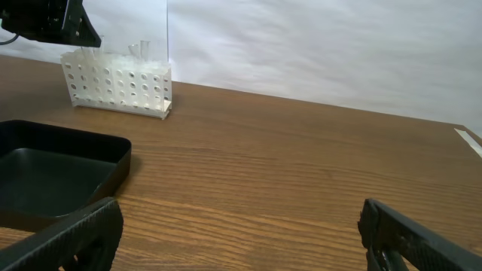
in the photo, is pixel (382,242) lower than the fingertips yes
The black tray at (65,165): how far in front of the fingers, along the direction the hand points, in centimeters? 19.9 centimeters
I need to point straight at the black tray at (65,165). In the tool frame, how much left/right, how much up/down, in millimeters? left: 242 millimeters, down: 118 millimeters
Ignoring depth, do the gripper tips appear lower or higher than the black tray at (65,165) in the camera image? lower
